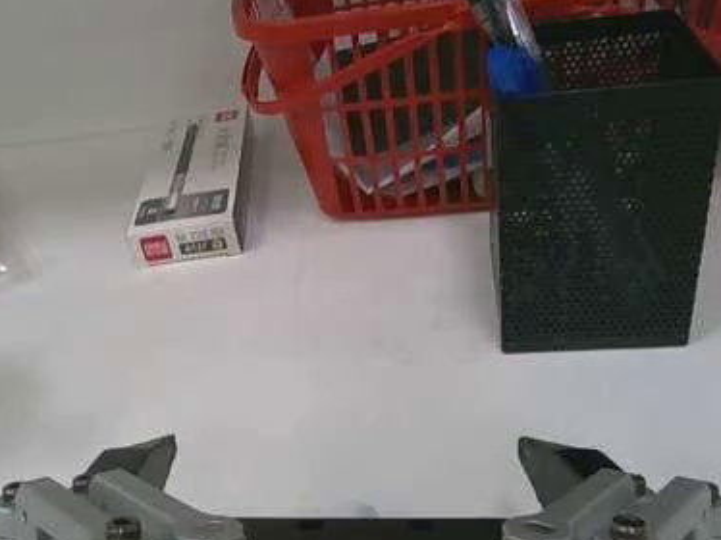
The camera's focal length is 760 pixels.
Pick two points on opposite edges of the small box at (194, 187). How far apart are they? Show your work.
Real size ≈ 5.9 cm
Endpoints: (143, 187), (245, 187)
Size in pixels = 245 - 143 = 102 px
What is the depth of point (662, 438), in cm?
25.7
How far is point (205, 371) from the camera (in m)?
0.32
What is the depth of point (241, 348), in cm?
33.2
